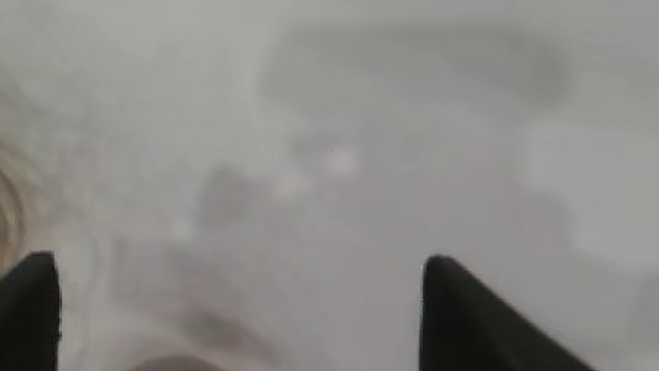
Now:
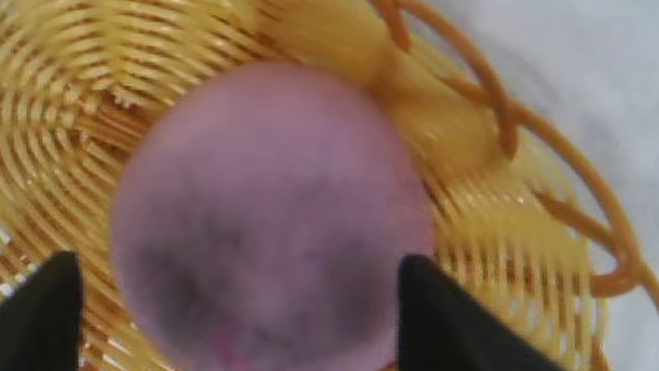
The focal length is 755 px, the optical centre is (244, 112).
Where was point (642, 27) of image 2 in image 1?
[42, 94]
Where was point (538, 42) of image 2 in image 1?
out of view
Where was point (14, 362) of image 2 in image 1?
on the gripper
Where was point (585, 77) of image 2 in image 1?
[20, 132]
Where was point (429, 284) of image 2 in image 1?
on the gripper
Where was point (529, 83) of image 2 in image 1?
out of view
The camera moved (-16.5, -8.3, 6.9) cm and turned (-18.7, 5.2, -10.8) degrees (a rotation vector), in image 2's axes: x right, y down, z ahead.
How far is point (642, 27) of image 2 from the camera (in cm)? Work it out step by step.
Match in image 1: (42, 94)
Lens distortion: small
With the camera's turn undone = (42, 94) rotated by (18.7, -5.2, 10.8) degrees = (-19, -217)
Shift in x = -19 - 642 = -661 px
Pixels from centre = -19 - 244 = -263 px
Depth = (focal length * move right - pixels from centre * move ahead) / shift = (755 * (-16.5) - (-263) * 6.9) / (-661) = (-12457.5 - (-1814.7)) / (-661) = -10642.8 / (-661) = 16.1 cm
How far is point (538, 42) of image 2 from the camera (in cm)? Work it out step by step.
Match in image 1: out of view, so can't triangulate
Estimated depth: about 16.6 cm
